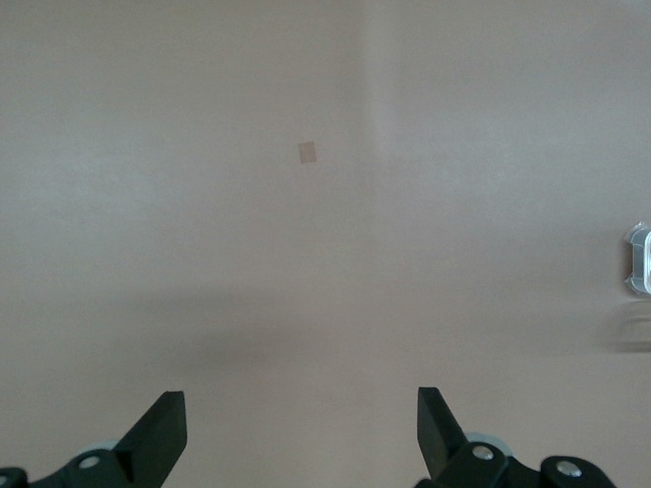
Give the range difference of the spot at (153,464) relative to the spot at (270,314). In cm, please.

-47.1cm.

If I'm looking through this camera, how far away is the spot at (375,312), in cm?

59.3cm.

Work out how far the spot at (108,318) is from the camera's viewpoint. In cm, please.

60.4cm.

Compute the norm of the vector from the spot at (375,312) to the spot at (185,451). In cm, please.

37.2cm.

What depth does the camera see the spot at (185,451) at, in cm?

61.6cm.

